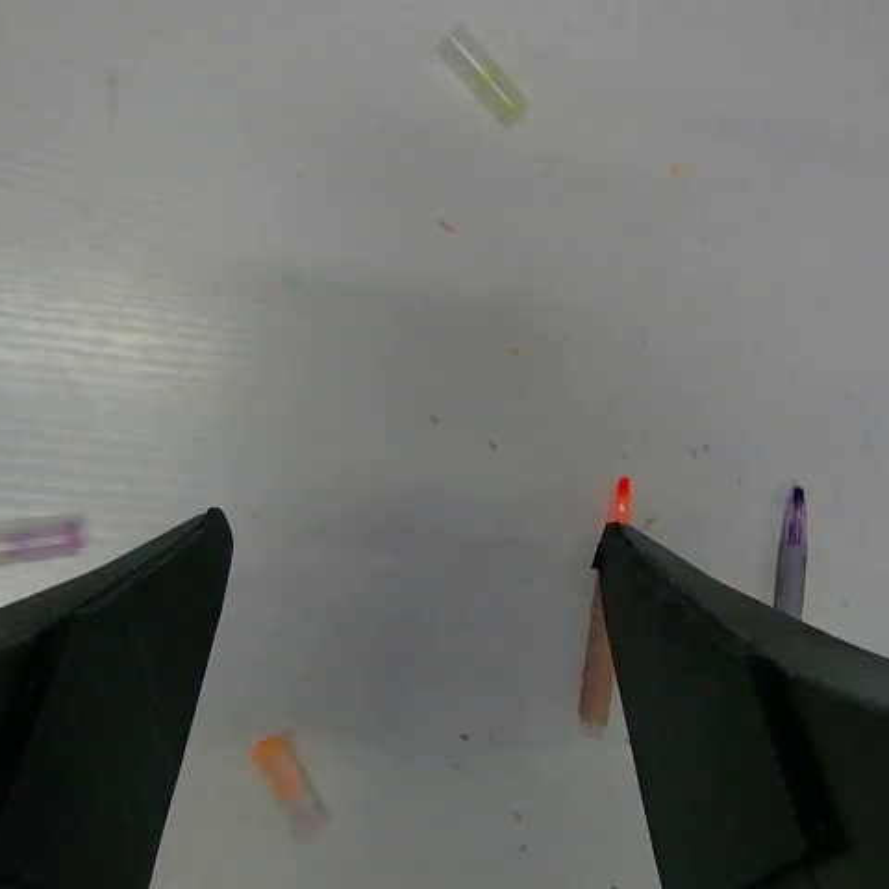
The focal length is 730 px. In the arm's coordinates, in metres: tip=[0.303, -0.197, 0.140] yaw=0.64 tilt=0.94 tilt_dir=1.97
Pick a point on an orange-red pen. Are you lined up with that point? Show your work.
Orange-red pen: at (595, 684)
Spot straight below the gripper: (321, 503)
Gap right in the picture: about 0.115 m
Gap up in the picture: about -0.077 m
Picture right, in the arm's axes = (cos(yaw), sin(yaw)) = (cos(0.64), sin(0.64)) = (0.802, 0.597)
Picture up, in the arm's axes = (-sin(yaw), cos(yaw)) = (-0.597, 0.802)
Move = gap right * picture right + gap up * picture up = 0.115 * (0.802, 0.597) + (-0.077) * (-0.597, 0.802) = (0.138, 0.007) m
Goal = tip + move = (0.303, -0.197) + (0.138, 0.007) = (0.441, -0.190) m
Distance to move = sqrt(0.138^2 + 0.007^2) = 0.138 m
Lined up (within 0.02 m)? 0.138 >= 0.02, so no
